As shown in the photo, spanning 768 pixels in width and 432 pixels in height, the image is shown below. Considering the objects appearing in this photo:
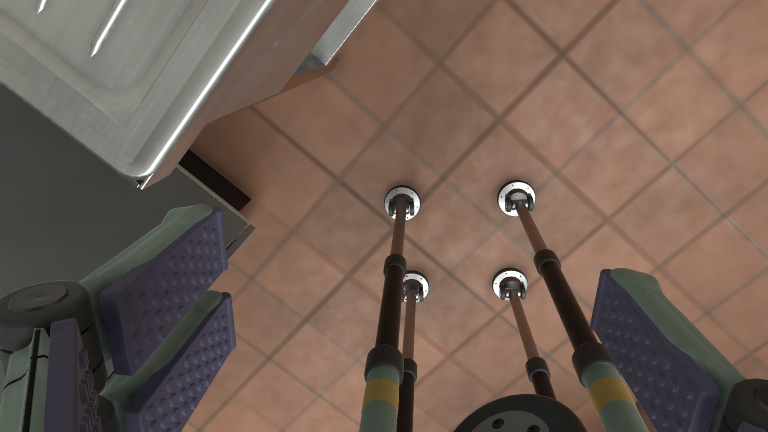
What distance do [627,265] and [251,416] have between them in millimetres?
1255

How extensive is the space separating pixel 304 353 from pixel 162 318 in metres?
1.493

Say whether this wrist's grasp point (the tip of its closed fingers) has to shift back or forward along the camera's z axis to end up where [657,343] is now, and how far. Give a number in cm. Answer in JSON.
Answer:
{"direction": "back", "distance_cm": 2.8}

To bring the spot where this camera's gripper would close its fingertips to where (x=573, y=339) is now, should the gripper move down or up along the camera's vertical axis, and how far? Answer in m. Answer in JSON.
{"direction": "down", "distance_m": 0.153}

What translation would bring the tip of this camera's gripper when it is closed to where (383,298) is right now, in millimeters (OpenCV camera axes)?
(-7, 117, 705)

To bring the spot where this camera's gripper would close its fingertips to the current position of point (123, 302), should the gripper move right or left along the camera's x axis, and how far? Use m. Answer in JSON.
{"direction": "left", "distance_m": 0.054}

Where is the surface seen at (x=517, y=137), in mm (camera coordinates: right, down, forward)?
(335, -197, 1240)

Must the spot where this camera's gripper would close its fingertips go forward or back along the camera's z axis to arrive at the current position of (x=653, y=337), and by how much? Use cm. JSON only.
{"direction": "back", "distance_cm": 2.7}

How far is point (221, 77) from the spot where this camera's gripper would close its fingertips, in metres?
0.283

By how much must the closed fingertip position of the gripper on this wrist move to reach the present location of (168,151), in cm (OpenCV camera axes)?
(-17.1, -7.2, 24.6)

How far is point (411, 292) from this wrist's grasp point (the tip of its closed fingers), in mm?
1231

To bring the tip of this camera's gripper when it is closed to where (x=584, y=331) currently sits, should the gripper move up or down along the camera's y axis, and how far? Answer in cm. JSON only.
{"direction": "down", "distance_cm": 14.1}

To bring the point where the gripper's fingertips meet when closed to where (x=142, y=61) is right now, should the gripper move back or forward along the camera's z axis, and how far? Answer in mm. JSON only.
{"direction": "forward", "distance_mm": 229}

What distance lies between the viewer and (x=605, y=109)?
3.933 ft

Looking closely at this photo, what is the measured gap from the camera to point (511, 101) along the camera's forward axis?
1210 mm

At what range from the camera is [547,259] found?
0.909 metres

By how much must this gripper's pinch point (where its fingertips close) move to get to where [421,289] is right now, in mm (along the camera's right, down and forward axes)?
(96, 177, 1214)

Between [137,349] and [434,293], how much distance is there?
134.8 centimetres

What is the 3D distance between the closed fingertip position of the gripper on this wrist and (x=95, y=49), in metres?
0.345

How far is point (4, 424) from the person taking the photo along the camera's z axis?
0.065m
